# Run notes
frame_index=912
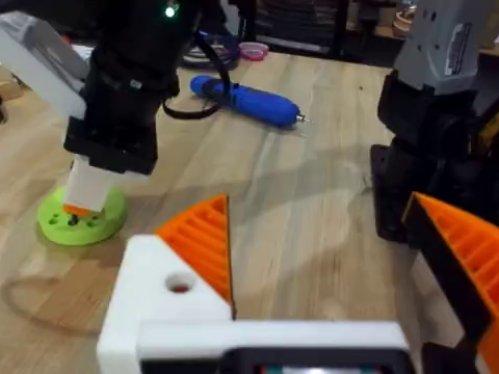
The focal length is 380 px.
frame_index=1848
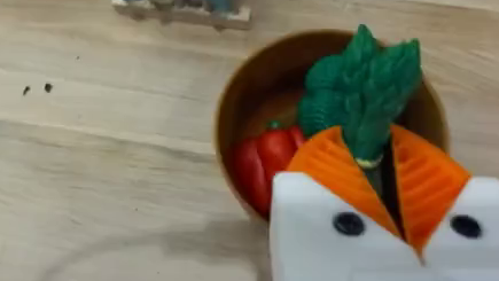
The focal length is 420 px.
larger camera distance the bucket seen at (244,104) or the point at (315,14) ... the point at (315,14)
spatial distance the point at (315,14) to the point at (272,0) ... 4.3 centimetres
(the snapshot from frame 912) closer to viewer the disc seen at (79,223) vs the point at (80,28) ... the point at (80,28)
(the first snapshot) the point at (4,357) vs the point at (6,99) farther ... the point at (6,99)
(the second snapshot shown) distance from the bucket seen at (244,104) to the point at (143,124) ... 10.8 centimetres
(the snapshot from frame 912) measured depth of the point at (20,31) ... 23.5 centimetres
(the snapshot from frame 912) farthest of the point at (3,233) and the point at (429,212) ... the point at (3,233)
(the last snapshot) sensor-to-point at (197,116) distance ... 35.7 centimetres
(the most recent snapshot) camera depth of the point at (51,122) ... 36.0 centimetres
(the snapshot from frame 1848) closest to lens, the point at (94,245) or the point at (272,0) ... the point at (94,245)
